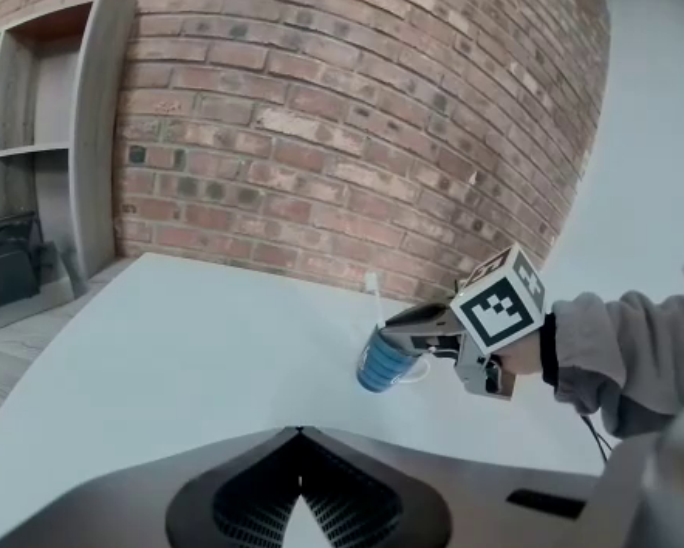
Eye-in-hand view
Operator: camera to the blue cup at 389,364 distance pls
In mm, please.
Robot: 293 mm
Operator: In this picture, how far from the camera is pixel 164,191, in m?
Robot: 0.420 m
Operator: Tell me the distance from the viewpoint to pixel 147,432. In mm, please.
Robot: 151 mm
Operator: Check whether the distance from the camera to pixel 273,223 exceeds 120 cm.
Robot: Nope
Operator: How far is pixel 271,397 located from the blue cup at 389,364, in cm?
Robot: 16.0 cm
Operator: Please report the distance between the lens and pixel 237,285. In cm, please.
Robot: 46.5 cm
